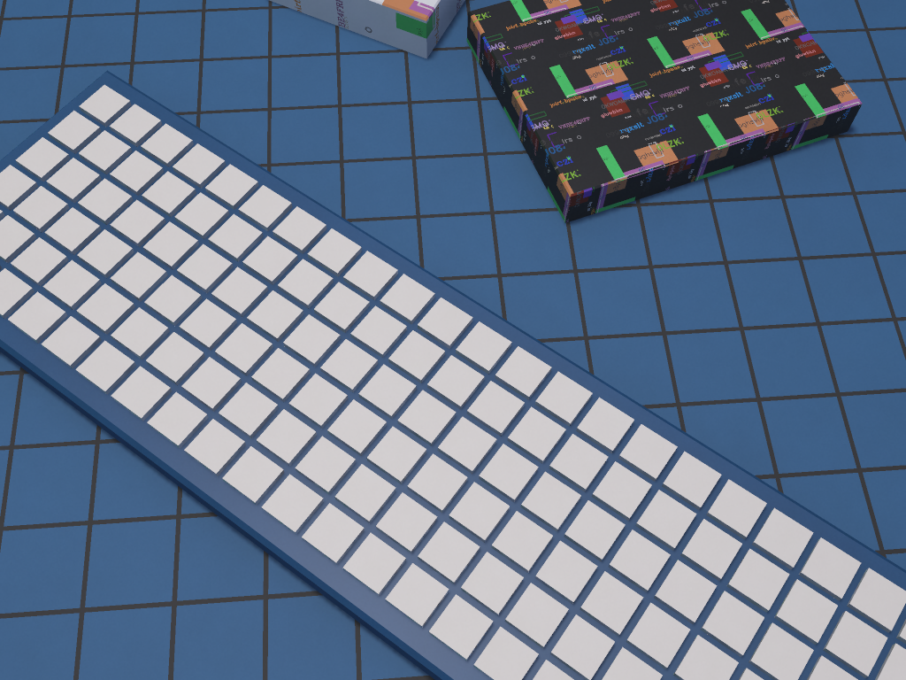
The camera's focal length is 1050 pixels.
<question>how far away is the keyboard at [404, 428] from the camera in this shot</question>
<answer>It's about 40.1 cm away.</answer>
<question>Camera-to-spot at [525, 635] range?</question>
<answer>Looks like 36.2 cm.</answer>
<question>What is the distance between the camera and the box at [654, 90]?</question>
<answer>About 47.5 cm from the camera.</answer>
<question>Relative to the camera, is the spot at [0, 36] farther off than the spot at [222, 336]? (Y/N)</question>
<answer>Y.</answer>
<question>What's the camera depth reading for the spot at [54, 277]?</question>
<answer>The spot at [54, 277] sits about 42.7 cm away.</answer>
